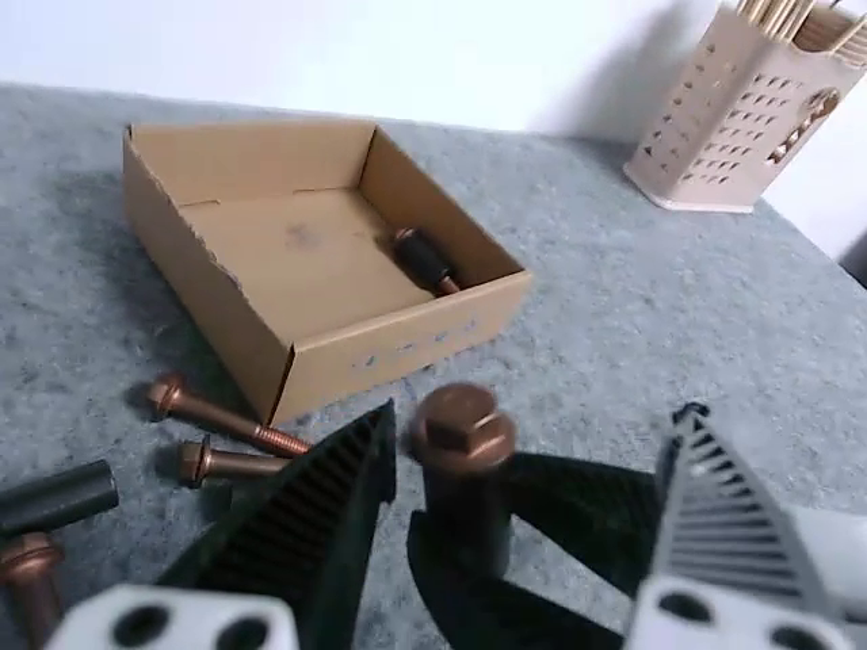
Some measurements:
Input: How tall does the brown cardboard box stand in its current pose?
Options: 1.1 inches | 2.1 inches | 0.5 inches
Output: 2.1 inches
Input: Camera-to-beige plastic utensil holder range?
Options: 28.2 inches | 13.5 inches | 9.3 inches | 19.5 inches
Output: 19.5 inches
